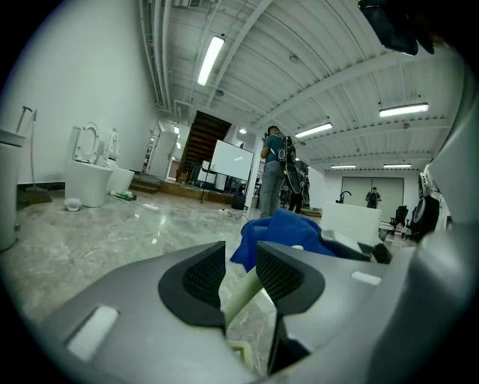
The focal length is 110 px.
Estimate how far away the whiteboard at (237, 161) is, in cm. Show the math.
Real span ≈ 110.2 cm
Endpoints: (213, 155), (251, 165)
Apparent span = sqrt((251 - 213)^2 + (165 - 155)^2) = 39 px
Depth = focal length * real span / apparent span = 110 * 110.2 / 39 = 310.8 cm
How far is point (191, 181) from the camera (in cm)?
445.7
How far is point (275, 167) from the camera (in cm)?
158.9
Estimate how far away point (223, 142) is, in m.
2.821
